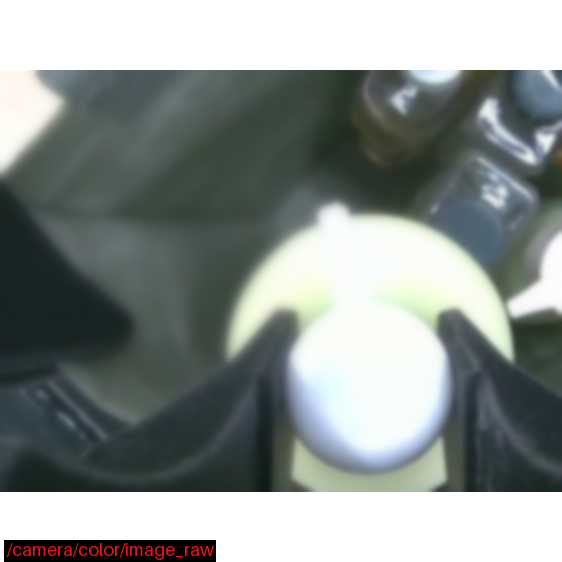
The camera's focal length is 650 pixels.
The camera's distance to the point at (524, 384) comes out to 95 mm.
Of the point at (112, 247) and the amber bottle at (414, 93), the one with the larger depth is the amber bottle at (414, 93).
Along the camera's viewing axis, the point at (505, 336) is 163 mm out.
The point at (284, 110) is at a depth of 319 mm.
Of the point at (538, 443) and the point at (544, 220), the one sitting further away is the point at (544, 220).
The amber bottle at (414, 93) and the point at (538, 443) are 254 mm apart.
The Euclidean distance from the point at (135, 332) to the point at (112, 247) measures 33 mm.
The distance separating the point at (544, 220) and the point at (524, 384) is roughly 241 mm.
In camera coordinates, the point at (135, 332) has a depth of 239 mm.
